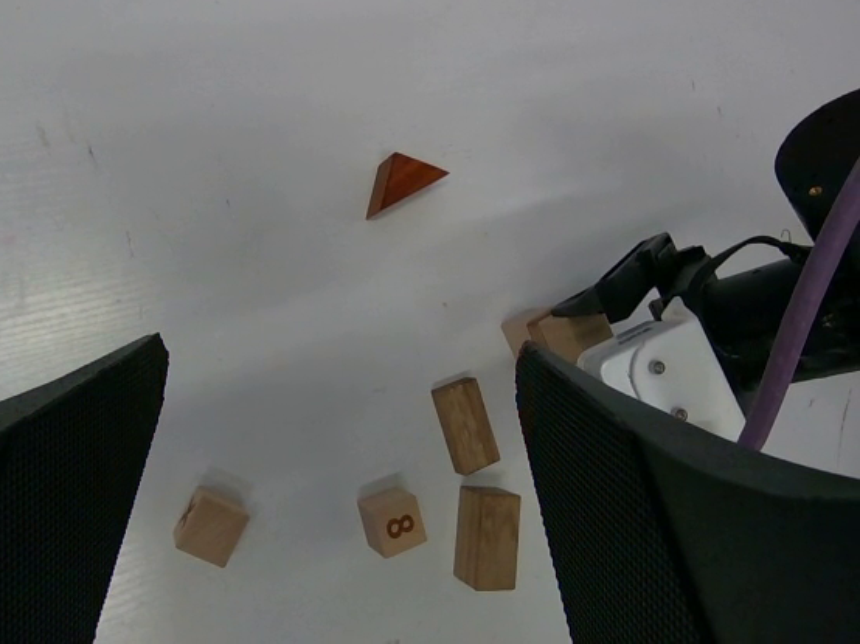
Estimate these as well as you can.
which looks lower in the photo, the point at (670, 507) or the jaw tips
the point at (670, 507)

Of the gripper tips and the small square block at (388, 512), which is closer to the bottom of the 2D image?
the small square block at (388, 512)

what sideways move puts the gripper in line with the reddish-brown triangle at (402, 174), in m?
right by 0.030

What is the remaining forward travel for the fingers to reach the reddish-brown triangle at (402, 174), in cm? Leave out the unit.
22.6

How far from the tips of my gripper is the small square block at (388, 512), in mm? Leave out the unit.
253

